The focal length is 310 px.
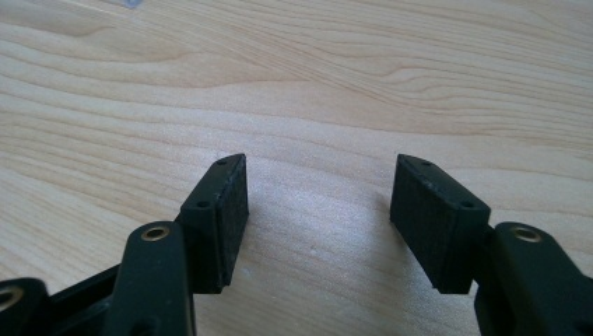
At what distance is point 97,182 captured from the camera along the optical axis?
11.5 cm

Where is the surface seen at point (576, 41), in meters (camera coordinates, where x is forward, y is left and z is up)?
(0.155, -0.144, 0.065)

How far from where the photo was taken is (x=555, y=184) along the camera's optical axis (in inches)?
4.56

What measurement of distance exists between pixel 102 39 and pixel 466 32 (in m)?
0.188

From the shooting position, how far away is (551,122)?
130 mm

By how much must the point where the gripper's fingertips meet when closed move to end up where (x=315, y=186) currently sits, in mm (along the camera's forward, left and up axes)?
(3, 1, -1)

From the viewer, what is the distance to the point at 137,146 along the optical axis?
123 mm

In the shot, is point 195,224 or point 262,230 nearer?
point 195,224

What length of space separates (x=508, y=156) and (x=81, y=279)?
0.163 m

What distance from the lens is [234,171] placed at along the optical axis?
85 mm

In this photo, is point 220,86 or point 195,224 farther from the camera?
point 220,86

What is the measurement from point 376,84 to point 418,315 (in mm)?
96

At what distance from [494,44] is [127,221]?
18.7 cm

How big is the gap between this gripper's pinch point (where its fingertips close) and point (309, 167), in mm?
10

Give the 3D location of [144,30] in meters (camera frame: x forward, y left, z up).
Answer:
(0.158, 0.079, 0.072)

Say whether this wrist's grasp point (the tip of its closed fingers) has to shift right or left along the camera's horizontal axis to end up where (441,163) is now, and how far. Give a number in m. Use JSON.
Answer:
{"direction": "right", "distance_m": 0.049}

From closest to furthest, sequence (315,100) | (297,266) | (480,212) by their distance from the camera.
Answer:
(480,212)
(297,266)
(315,100)

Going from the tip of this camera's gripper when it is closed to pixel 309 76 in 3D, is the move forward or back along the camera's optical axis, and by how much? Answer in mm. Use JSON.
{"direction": "forward", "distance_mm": 30}

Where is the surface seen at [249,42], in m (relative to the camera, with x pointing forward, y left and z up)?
(0.153, 0.023, 0.063)

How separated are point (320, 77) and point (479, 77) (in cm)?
7.5

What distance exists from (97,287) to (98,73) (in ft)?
0.389

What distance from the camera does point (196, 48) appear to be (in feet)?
0.496

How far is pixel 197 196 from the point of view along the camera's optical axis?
7.0 centimetres

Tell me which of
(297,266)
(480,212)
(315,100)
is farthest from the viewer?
(315,100)

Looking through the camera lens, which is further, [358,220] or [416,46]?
[416,46]

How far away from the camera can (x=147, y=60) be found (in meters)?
0.147

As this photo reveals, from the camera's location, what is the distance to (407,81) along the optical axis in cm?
14.1
